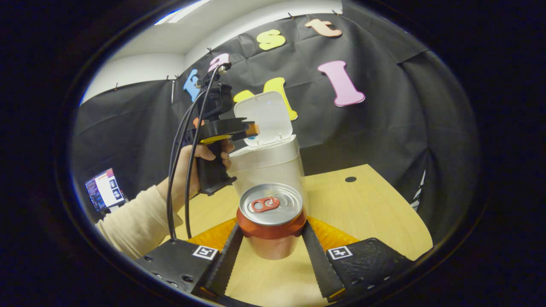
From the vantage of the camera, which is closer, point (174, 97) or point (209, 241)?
point (209, 241)

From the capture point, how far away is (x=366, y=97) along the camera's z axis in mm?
495

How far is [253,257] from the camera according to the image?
0.893ft

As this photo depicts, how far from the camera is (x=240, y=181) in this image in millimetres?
343

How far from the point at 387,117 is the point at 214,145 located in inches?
30.04

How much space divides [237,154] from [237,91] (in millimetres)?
665

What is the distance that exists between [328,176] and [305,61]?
740mm

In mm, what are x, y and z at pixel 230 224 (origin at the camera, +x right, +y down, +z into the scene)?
(-45, 76, 118)

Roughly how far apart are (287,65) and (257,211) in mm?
838

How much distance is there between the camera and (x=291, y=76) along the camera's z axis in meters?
0.626

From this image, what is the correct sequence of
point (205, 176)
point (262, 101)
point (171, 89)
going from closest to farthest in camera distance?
point (205, 176)
point (262, 101)
point (171, 89)

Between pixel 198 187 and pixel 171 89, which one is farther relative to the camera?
pixel 171 89

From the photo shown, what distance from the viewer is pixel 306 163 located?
28.79 inches

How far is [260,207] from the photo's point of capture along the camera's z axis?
11.0 centimetres

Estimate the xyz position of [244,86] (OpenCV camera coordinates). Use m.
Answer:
(-0.190, -0.511, 0.737)

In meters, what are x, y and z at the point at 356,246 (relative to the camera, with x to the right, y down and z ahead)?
(0.056, 0.069, 0.061)

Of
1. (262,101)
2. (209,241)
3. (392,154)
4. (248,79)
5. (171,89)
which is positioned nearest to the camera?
(209,241)

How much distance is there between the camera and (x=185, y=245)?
0.060 metres

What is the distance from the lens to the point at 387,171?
56.6cm

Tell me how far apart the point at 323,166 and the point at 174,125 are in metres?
1.287

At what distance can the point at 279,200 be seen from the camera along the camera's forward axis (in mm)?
116

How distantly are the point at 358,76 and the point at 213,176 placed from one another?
30.17 inches

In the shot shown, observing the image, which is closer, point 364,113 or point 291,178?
point 291,178
